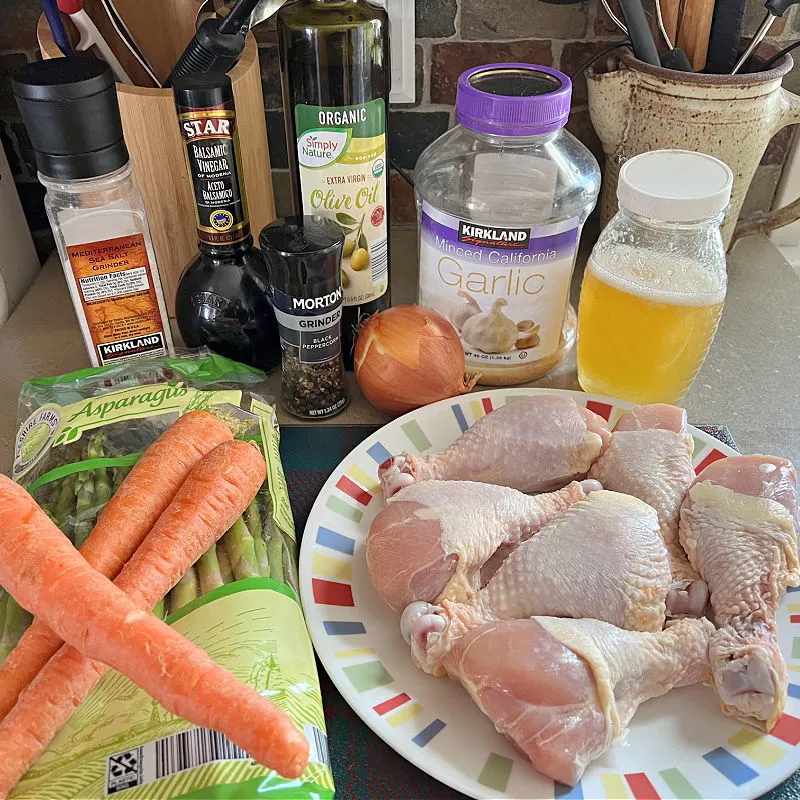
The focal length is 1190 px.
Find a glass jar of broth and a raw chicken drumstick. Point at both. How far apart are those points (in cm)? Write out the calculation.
Glass jar of broth: pixel (656, 280), depth ≈ 65.8 cm
Raw chicken drumstick: pixel (572, 681), depth ≈ 51.7 cm
Offset across the image ≈ 19.9 cm
Depth offset = 65.8 − 51.7 = 14.1 cm
Distance = √(offset across the image² + depth offset²) = √(19.9² + 14.1²) = 24.4 cm
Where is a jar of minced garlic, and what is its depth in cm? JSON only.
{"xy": [506, 220], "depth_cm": 66.6}
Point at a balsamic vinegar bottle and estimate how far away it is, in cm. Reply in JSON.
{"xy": [221, 234], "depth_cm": 67.0}
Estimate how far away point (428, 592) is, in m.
0.567
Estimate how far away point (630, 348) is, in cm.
67.1
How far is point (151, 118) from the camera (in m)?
0.677
